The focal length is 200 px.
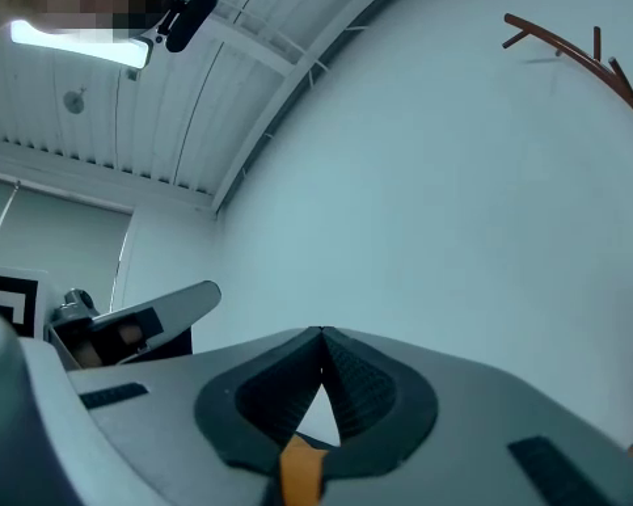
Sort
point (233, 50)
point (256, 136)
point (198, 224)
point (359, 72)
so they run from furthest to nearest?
point (198, 224) > point (256, 136) > point (233, 50) > point (359, 72)

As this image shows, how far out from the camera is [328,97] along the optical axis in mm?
943

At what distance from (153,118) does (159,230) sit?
1099mm

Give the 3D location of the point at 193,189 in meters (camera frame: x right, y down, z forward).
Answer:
(-1.480, -0.720, 2.064)

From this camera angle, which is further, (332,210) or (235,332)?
(235,332)

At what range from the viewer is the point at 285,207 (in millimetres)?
1123

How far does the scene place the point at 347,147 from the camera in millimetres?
777

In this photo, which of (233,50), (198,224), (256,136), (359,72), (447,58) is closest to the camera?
(447,58)

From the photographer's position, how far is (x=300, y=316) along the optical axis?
0.881m

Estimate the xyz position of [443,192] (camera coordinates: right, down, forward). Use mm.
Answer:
(350, -160, 464)

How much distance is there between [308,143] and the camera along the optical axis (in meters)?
1.029

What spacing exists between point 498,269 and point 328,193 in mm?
687

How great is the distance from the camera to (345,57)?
85.7cm

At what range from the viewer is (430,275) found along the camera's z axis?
481mm

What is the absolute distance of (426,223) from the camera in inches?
19.73

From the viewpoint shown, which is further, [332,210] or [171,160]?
[171,160]

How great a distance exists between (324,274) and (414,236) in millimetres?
396

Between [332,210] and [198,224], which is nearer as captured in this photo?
[332,210]

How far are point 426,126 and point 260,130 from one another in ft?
4.404

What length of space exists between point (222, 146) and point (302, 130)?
0.985 metres

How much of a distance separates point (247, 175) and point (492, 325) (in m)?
2.058

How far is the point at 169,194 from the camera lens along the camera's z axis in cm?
187.9

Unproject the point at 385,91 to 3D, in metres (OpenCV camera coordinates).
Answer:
(0.289, -0.668, 0.629)
